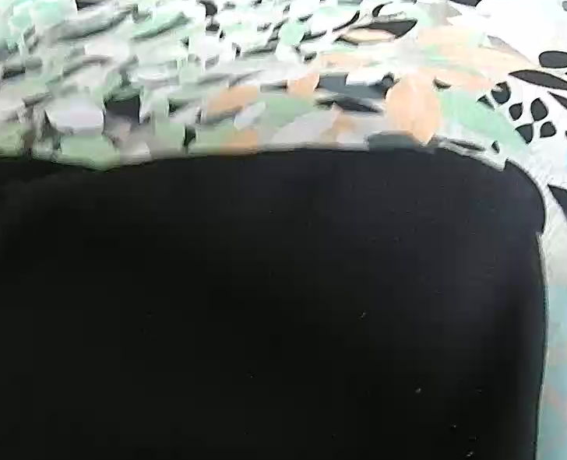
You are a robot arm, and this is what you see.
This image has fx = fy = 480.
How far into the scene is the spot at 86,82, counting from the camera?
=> The depth is 11.6 inches.
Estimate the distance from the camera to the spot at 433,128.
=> About 8.3 inches.
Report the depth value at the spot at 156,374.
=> That's 5.2 inches.
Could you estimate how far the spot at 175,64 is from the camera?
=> About 11.3 inches from the camera.
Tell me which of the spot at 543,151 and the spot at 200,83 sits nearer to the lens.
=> Should be the spot at 543,151.
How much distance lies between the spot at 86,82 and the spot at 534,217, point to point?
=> It comes to 10.7 inches.
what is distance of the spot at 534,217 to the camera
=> It's 6.7 inches away.
